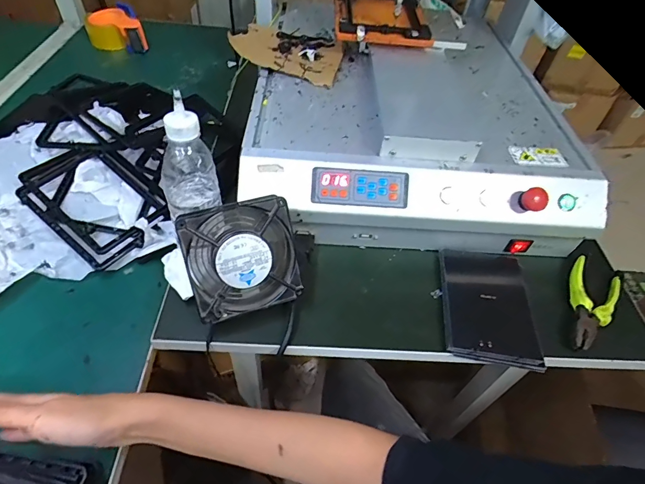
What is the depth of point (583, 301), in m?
0.462
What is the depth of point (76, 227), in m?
0.507
